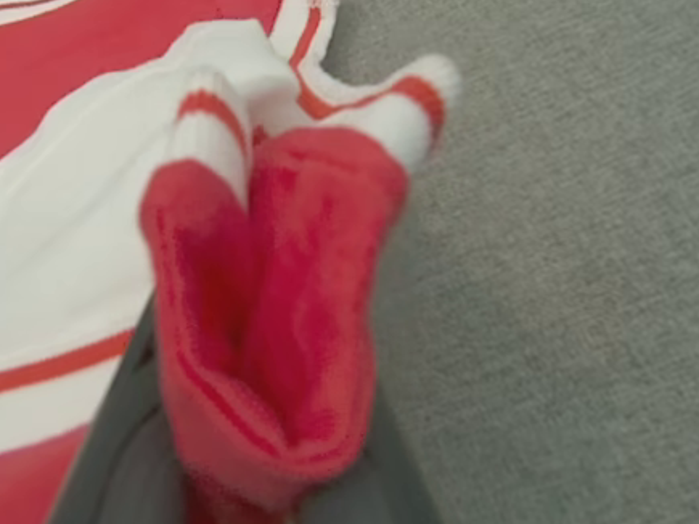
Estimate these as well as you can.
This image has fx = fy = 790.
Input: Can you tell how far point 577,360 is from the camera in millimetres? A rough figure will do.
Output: Its depth is about 159 mm.
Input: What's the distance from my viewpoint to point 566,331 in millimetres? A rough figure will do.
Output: Looks like 162 mm.
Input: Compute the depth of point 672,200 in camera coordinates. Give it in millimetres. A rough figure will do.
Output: It's roughly 169 mm from the lens.
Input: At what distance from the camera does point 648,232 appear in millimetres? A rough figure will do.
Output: I'd say 167 mm.
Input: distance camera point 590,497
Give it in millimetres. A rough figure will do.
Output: Estimated at 148 mm.
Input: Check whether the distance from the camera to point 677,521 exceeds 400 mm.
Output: nope
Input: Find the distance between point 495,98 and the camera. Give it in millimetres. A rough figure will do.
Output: Approximately 192 mm.
